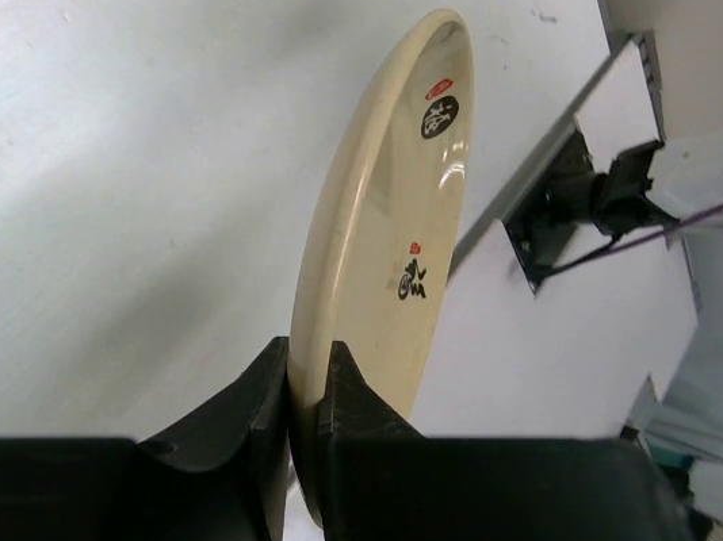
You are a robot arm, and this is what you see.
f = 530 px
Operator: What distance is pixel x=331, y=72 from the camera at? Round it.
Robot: 18 in.
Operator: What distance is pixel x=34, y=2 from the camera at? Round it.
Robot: 12 in.
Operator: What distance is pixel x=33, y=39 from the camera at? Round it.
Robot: 12 in.
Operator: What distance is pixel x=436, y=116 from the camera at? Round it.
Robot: 7 in.
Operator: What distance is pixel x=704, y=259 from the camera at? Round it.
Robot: 40 in.
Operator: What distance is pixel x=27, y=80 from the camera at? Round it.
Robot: 12 in.
